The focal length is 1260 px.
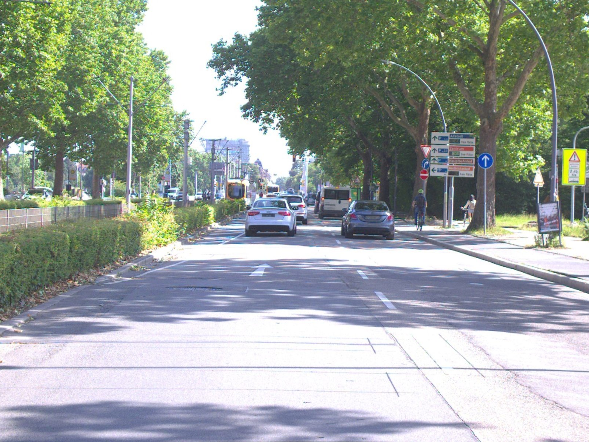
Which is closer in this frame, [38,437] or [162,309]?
[38,437]

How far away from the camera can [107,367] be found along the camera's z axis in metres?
10.5

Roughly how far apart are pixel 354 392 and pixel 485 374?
1580mm

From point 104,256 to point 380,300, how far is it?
6417 millimetres

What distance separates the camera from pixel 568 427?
834cm

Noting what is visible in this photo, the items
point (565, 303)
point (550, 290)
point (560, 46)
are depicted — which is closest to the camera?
point (565, 303)

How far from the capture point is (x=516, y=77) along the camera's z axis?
55271 millimetres

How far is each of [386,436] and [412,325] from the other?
21.4 ft

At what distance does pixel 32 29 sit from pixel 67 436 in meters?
64.6

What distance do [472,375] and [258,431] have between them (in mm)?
3203

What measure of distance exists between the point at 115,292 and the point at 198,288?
4.91 feet

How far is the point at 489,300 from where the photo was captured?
18.4 metres

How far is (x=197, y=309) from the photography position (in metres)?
15.4

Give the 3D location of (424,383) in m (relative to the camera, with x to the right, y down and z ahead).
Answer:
(1.04, 1.29, 10.08)

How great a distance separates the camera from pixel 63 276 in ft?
59.1

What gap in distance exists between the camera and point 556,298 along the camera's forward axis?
19800 millimetres

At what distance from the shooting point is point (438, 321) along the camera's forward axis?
48.9 ft

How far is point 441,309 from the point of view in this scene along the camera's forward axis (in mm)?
16520

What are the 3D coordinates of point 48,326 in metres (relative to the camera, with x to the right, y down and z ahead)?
(-2.61, 1.11, 13.36)

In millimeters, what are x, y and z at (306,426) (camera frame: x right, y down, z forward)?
(74, 1303, 8070)

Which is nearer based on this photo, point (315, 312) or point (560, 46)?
point (315, 312)

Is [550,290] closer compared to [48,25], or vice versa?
[550,290]

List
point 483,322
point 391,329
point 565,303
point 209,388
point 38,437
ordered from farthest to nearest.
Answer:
1. point 565,303
2. point 483,322
3. point 391,329
4. point 209,388
5. point 38,437
